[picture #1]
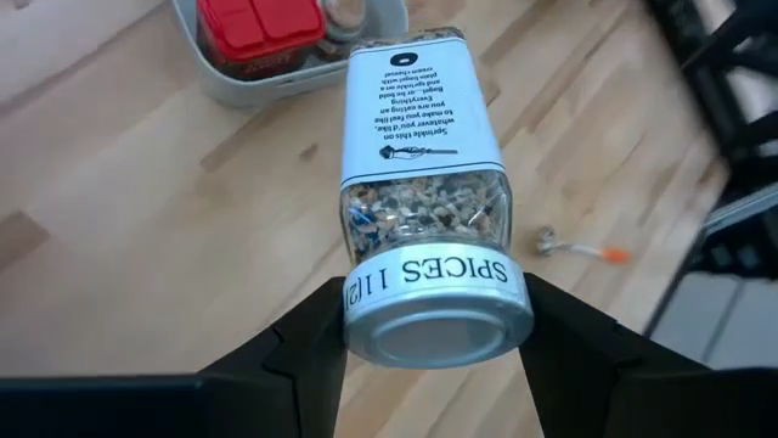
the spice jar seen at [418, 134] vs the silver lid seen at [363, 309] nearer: the silver lid
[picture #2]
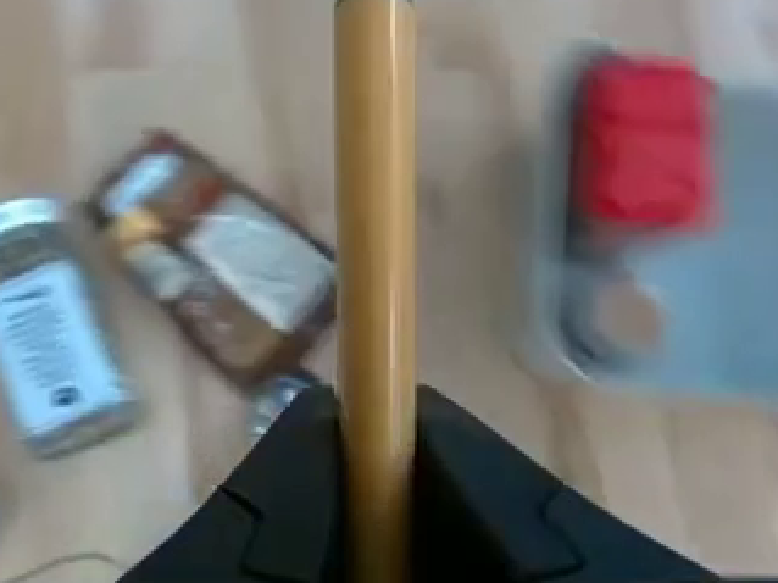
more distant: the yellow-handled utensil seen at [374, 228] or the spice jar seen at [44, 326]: the spice jar
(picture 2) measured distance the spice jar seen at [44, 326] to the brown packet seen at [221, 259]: 8.3 cm
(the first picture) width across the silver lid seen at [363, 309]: 3.8 cm
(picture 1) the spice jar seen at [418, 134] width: 4.1 cm
